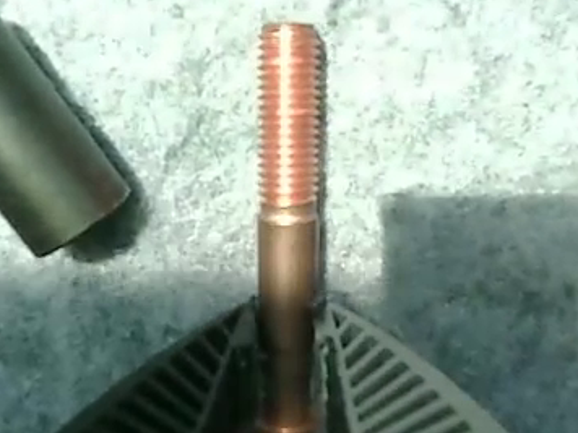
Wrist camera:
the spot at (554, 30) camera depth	12 centimetres
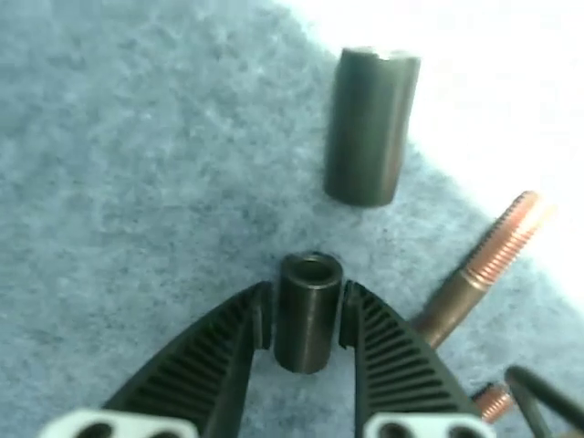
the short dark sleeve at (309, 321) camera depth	11 centimetres
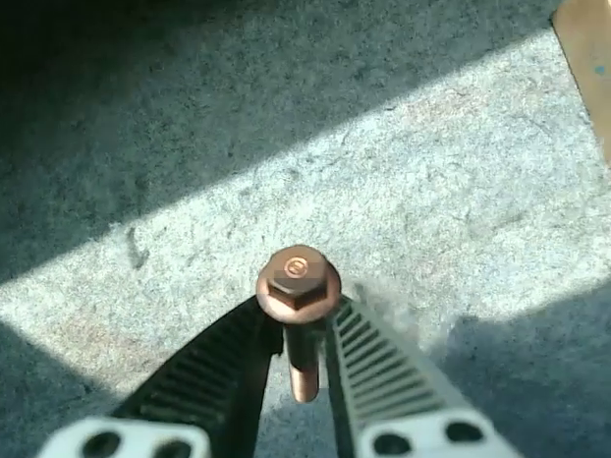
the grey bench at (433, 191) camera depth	27 centimetres
